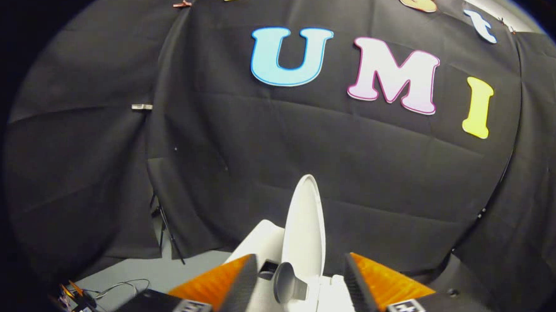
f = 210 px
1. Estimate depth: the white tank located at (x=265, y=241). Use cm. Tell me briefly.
Around 48.7 centimetres.
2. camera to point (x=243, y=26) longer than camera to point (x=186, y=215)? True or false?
false
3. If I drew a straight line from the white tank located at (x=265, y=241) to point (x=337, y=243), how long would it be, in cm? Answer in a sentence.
I get 51.3 centimetres.
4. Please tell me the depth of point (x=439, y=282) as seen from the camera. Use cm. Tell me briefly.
69.3 centimetres or so.
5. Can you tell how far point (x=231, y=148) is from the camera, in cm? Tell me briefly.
Close to 87.2 centimetres.
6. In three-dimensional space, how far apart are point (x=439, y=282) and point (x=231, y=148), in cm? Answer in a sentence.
They're about 142.7 centimetres apart.
